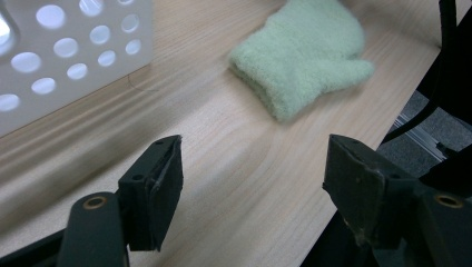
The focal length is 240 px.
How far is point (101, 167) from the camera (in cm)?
11.5
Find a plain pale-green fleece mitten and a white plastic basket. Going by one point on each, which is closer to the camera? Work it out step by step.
Plain pale-green fleece mitten: pixel (303, 55), depth ≈ 15.8 cm
White plastic basket: pixel (67, 55), depth ≈ 10.2 cm
Comparison: 10.2 < 15.8
Closer: white plastic basket
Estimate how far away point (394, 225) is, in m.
0.065
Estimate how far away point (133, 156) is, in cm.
12.1
